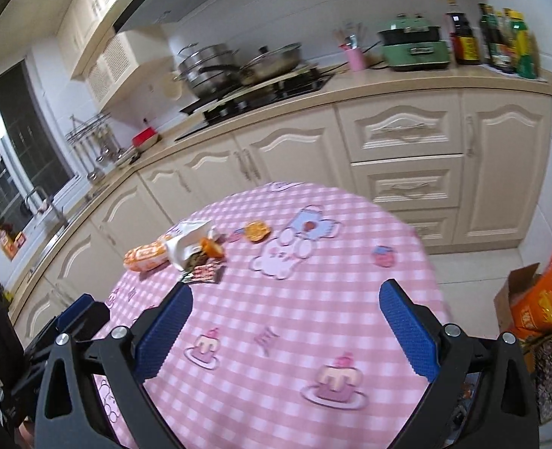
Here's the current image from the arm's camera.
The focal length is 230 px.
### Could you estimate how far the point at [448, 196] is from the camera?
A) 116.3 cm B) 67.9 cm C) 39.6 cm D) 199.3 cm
B) 67.9 cm

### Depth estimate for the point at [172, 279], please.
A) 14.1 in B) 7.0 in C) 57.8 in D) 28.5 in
A) 14.1 in

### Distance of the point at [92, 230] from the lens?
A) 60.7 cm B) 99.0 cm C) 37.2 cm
B) 99.0 cm

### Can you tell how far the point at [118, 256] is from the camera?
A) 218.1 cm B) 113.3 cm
B) 113.3 cm

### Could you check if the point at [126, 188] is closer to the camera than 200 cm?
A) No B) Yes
B) Yes

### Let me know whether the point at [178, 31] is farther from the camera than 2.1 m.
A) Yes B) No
B) No

